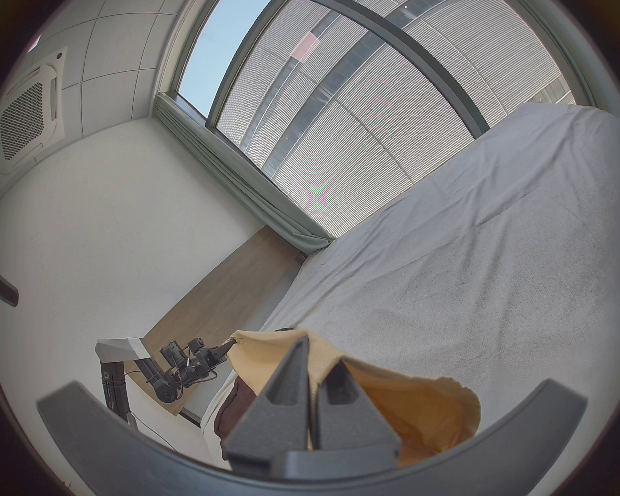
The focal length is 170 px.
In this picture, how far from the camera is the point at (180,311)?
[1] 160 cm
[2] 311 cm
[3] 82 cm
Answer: [3]
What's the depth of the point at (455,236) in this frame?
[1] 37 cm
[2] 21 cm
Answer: [1]
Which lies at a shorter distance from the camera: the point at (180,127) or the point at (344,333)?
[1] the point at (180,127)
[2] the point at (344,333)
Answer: [2]
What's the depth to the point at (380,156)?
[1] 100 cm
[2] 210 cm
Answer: [1]
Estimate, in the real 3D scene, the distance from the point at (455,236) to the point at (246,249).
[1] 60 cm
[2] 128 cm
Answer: [2]
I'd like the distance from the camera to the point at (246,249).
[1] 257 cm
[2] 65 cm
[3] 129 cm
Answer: [3]
